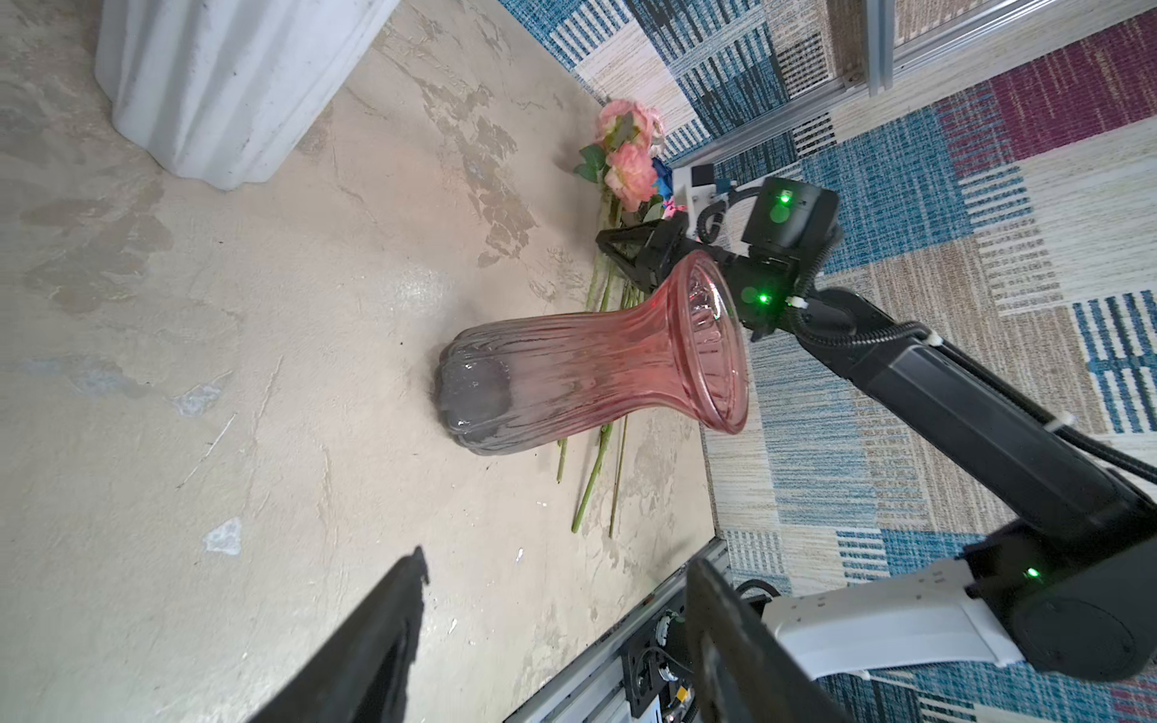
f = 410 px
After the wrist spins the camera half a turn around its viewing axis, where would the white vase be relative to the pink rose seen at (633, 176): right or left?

Right.

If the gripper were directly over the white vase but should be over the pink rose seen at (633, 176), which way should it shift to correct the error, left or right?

Right.

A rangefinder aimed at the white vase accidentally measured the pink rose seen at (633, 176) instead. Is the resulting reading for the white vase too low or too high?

Too high.

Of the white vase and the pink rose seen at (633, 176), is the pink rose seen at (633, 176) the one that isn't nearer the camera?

Yes.

